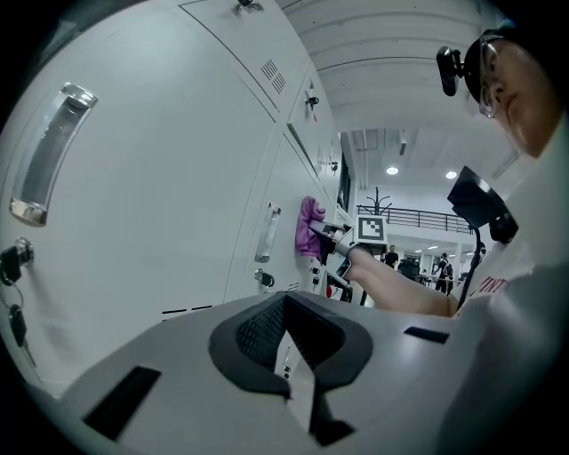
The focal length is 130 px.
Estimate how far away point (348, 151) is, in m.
4.223
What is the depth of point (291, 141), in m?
0.272
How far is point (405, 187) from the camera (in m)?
4.965
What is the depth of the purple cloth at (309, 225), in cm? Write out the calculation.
Physical size ≈ 15.8 cm
Edge pixels: (306, 255), (313, 197)
Size in the image = √((313 - 306)² + (255 - 197)²) = 58 px
Distance = focal length · physical size / size in the image = 130 · 15.8 / 58 = 35.4 cm
